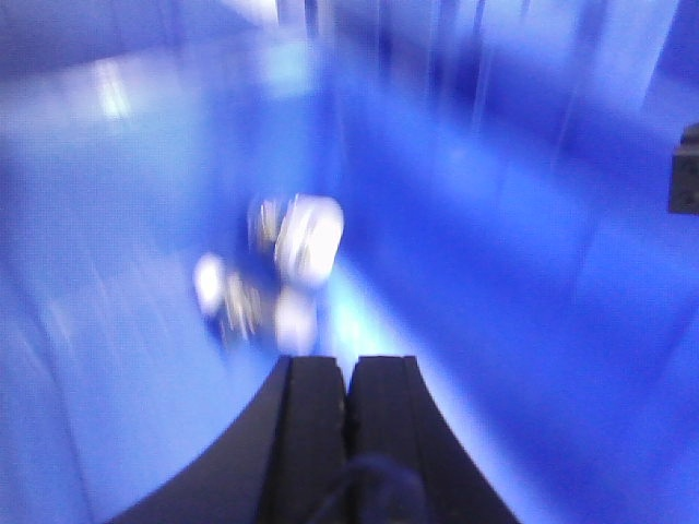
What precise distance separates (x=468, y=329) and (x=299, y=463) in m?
0.33

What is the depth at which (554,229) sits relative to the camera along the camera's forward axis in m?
0.32

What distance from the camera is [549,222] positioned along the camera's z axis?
0.32 metres

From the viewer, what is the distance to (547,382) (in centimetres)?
33.7

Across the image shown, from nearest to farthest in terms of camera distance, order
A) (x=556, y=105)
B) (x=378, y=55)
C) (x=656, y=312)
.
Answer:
(x=656, y=312), (x=556, y=105), (x=378, y=55)

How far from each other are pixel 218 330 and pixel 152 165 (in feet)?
0.43

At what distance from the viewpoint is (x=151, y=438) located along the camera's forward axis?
1.129 feet

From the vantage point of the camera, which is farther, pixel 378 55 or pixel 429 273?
pixel 378 55

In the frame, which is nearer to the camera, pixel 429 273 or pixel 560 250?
pixel 560 250

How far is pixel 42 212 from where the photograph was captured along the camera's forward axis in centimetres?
36.6

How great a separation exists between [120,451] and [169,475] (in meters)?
0.04

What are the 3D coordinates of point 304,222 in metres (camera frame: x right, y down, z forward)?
(-0.027, -0.012, 0.443)

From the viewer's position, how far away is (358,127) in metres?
0.45

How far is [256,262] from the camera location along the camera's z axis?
420mm

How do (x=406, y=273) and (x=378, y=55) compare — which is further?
(x=378, y=55)

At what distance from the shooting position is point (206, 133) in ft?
1.36

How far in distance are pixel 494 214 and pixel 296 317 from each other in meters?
0.15

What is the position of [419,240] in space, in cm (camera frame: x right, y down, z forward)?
(6.0, 0.3, 39.5)

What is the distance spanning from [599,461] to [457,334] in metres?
0.12

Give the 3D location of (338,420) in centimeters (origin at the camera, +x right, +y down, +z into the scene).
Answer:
(0.0, 3.1, 9.2)

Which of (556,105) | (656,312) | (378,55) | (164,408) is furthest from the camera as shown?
(378,55)

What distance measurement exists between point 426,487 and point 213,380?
307 mm

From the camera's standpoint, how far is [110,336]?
0.40 m
